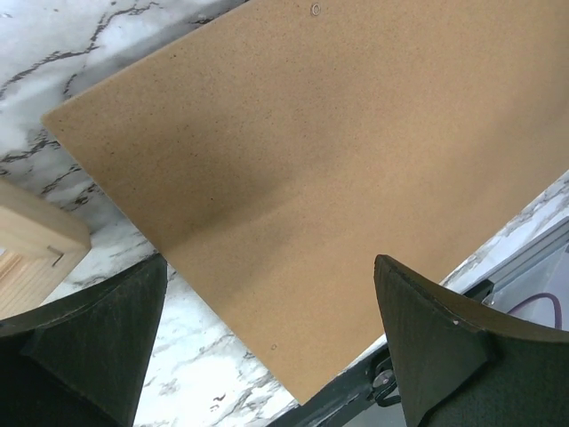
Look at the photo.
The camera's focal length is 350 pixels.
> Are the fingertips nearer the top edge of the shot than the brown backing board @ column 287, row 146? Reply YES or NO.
NO
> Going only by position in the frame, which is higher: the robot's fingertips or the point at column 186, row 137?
the point at column 186, row 137
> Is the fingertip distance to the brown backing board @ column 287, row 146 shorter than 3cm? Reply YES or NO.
NO
